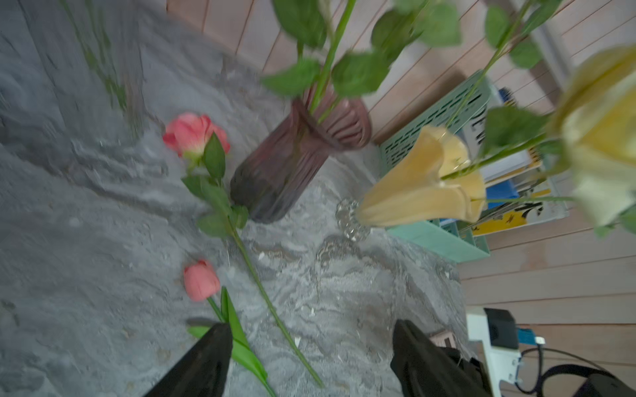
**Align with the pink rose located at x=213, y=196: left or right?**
left

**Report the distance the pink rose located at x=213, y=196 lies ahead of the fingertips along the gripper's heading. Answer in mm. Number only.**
200

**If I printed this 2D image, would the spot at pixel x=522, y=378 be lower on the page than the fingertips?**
yes

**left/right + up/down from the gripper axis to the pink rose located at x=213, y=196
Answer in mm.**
left by 129, down by 35

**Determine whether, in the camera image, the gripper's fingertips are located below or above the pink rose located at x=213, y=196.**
below

